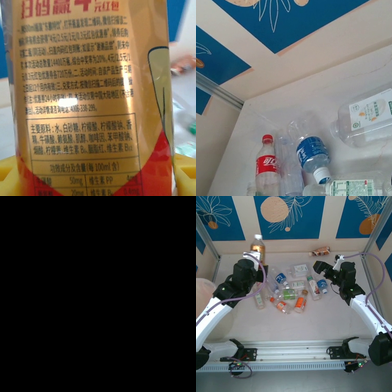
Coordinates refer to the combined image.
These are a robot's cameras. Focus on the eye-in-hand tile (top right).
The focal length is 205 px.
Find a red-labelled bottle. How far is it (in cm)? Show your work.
Pixel: (266, 163)
Endpoints: (255, 177), (278, 177)
Size in pixels = 278 - 255 = 23 px
Actual size ≈ 5.5 cm
Depth = focal length · actual size / size in pixels = 205 · 5.5 / 23 = 49.0 cm
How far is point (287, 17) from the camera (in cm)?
50.1
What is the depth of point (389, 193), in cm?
28.9
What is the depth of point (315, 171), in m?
0.396
